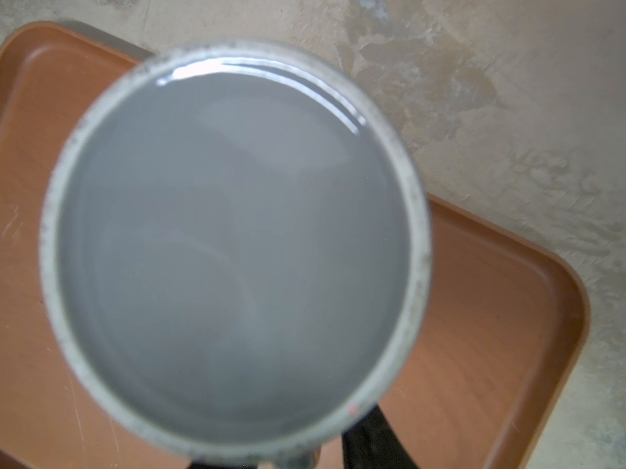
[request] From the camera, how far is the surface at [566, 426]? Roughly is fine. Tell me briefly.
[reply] The surface at [566, 426] is at a depth of 16 centimetres.
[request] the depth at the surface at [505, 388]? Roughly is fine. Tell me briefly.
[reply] From the lens, the surface at [505, 388] is about 16 centimetres away.
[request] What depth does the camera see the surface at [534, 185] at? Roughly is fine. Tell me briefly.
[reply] The camera is separated from the surface at [534, 185] by 16 centimetres.
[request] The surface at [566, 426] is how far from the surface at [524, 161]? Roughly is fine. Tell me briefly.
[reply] The surface at [566, 426] lies at a distance from the surface at [524, 161] of about 15 centimetres.
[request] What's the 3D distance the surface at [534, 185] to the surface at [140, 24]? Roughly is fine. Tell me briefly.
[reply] The distance from the surface at [534, 185] to the surface at [140, 24] is 26 centimetres.
